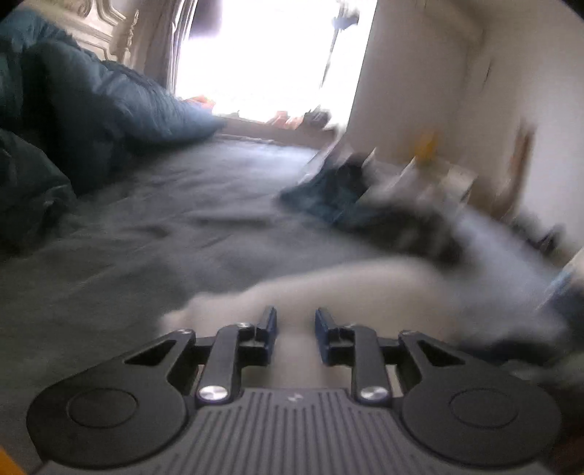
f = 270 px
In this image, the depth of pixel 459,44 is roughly 6.0 feet.
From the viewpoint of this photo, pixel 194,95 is 6.3 feet away.
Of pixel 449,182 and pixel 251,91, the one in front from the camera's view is pixel 449,182.
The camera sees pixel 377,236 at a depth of 1.7 feet.
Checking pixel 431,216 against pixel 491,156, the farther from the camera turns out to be pixel 491,156.
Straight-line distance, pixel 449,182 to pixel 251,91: 6.5 feet.
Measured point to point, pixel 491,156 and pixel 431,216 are 7.1 feet apart.
